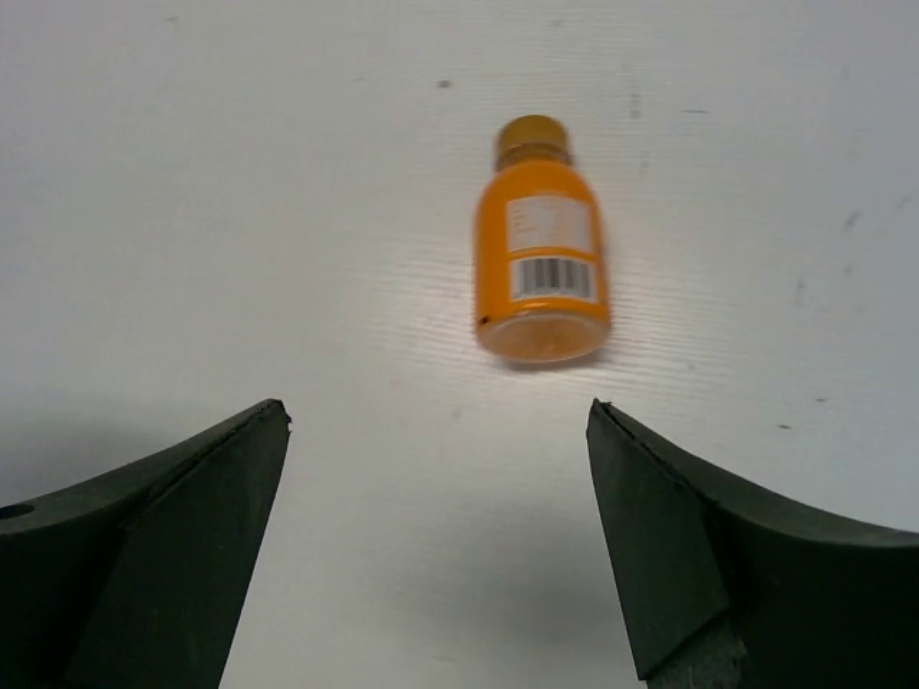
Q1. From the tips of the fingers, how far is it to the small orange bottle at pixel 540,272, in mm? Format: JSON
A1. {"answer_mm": 115}

